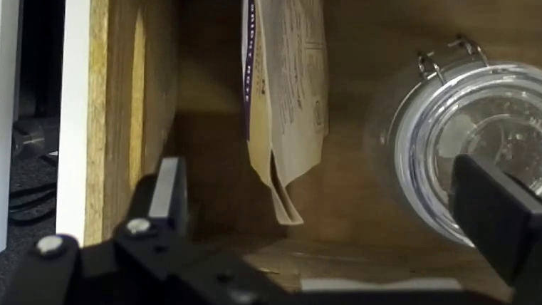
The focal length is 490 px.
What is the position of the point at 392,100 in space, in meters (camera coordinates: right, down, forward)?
(0.075, -0.033, 0.314)

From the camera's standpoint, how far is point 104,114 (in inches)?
8.71

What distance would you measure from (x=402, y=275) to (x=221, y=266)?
243 mm

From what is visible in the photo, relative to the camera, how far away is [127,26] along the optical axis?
241 mm

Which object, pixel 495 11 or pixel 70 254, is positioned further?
pixel 495 11

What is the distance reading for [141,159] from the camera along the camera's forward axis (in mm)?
280

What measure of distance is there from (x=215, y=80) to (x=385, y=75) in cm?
12.0

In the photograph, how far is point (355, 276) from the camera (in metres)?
0.307

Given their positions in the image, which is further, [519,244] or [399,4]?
[399,4]

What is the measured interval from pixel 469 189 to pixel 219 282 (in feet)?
0.320

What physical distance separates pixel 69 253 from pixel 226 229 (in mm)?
266

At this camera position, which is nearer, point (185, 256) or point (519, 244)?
point (185, 256)

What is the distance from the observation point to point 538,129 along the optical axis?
9.73 inches

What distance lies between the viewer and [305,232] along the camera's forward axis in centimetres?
36.3

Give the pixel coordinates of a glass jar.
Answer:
(513, 127)

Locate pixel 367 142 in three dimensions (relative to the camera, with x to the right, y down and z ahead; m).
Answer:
(0.067, -0.008, 0.352)

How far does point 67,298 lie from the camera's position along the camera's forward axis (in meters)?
0.091

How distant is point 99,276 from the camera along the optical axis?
10.6 centimetres
